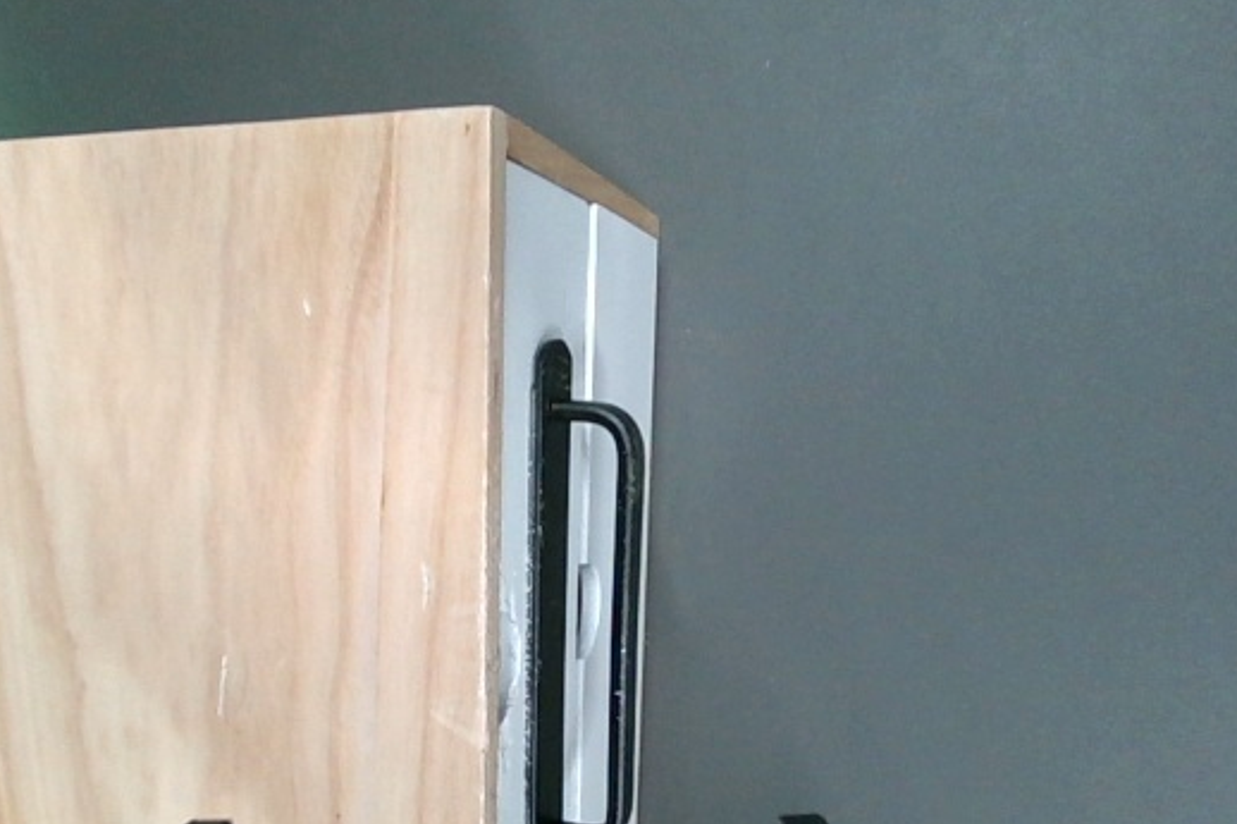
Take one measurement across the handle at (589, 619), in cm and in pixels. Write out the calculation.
Actual size ≈ 3.9 cm
Edges: (531, 618), (638, 621)
Size in pixels = √((638 − 531)² + (621 − 618)²) = 107 px
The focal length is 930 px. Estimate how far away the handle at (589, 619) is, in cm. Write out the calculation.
Distance = focal length × actual size ÷ size in pixels = 930 × 3.9 ÷ 107 = 33.9 cm
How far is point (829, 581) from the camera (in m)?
0.458
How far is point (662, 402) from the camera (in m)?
0.472
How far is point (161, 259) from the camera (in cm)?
30.4
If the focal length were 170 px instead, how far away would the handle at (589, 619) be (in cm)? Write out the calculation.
Distance = focal length × actual size ÷ size in pixels = 170 × 3.9 ÷ 107 = 6.2 cm
